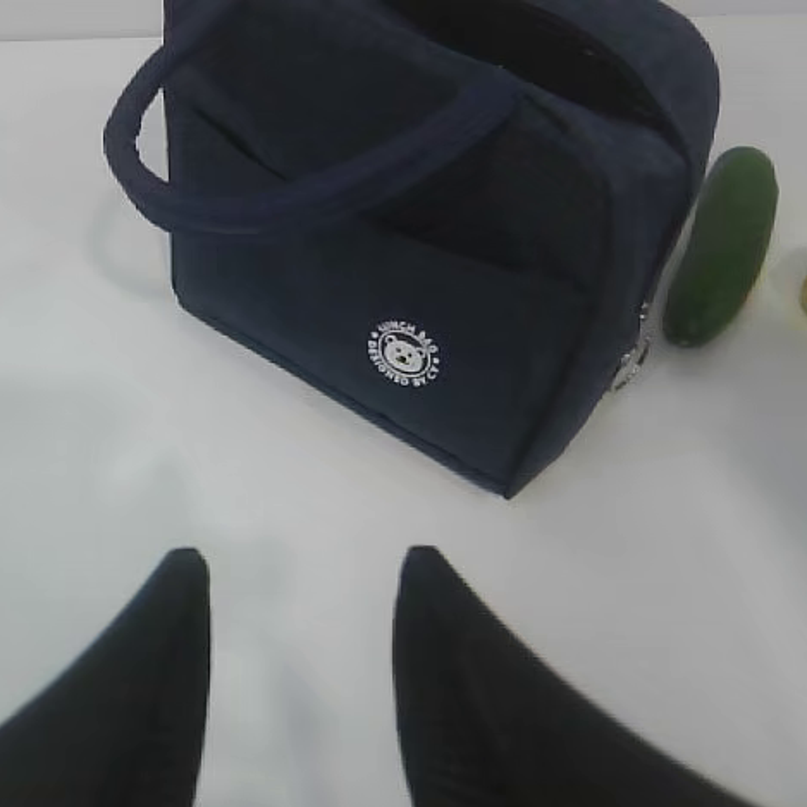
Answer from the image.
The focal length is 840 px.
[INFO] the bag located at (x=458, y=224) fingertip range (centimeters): 21.3
